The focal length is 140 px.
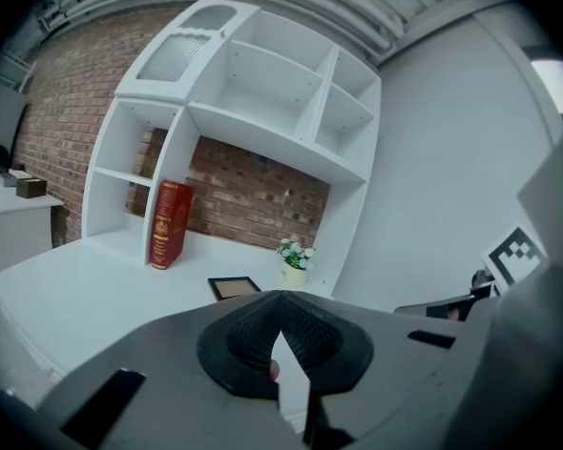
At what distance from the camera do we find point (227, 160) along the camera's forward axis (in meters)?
0.630

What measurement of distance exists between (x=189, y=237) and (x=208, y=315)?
2.057 feet

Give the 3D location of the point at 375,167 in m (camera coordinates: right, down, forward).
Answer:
(0.649, -0.395, 0.854)

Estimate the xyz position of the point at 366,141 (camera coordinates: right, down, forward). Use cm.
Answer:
(38.4, -37.1, 53.7)

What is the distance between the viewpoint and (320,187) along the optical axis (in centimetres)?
80.4

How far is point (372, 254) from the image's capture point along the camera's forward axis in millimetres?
754

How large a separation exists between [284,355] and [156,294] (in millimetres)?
334

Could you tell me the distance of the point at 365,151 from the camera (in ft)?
1.765

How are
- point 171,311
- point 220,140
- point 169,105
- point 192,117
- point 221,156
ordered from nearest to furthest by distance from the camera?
point 171,311, point 169,105, point 192,117, point 220,140, point 221,156

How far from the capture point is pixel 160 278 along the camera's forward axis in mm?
322

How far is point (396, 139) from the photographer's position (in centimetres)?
71.0

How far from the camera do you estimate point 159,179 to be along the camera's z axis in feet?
1.065

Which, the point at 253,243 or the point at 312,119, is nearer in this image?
the point at 312,119

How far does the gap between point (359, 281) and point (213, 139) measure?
1.116m

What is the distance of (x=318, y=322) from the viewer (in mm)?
64

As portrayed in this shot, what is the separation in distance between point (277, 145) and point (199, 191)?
1.378 feet

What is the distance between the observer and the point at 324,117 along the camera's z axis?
2.057ft

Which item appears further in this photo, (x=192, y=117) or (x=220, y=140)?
(x=220, y=140)

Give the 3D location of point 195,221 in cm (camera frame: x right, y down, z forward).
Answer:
(-42.0, -1.5, 63.4)

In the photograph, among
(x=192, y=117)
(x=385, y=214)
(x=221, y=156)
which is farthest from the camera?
(x=385, y=214)

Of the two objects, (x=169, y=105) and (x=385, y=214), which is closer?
(x=169, y=105)

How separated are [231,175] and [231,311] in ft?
2.239

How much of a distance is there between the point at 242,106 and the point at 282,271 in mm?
781
